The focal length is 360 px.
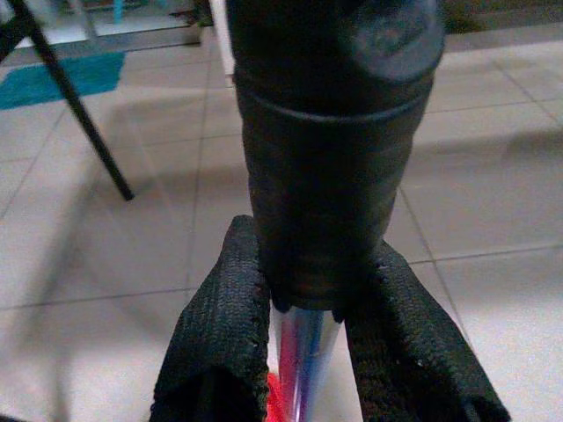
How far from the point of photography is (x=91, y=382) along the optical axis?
68.3 centimetres

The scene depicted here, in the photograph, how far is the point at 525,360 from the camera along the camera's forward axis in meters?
0.627

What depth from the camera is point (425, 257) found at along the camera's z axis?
771 millimetres

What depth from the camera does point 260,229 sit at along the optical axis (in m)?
0.065

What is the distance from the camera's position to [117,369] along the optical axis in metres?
0.695

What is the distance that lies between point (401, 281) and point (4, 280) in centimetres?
106.5

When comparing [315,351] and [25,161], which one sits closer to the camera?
[315,351]

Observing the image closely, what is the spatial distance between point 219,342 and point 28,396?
33.51 inches

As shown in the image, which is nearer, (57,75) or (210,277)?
(210,277)

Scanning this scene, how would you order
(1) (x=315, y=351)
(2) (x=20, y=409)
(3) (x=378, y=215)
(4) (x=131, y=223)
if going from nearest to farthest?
(3) (x=378, y=215) < (1) (x=315, y=351) < (2) (x=20, y=409) < (4) (x=131, y=223)

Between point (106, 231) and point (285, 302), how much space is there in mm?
952

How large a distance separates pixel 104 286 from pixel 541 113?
1.218m

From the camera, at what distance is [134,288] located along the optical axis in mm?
812

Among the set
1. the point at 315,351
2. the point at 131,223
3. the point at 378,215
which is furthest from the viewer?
the point at 131,223

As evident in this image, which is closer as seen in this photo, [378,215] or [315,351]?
[378,215]

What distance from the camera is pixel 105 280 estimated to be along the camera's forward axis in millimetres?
831

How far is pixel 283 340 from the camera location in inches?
3.94

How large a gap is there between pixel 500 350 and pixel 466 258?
19.2 cm

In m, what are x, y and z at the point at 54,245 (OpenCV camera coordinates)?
(-0.582, 0.102, 0.902)

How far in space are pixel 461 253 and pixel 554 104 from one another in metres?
0.566

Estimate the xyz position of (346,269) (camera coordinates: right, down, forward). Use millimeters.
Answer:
(12, 12, 66)

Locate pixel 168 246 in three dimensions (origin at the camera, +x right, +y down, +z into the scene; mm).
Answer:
(-277, 99, 867)

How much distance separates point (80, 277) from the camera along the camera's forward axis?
33.17 inches
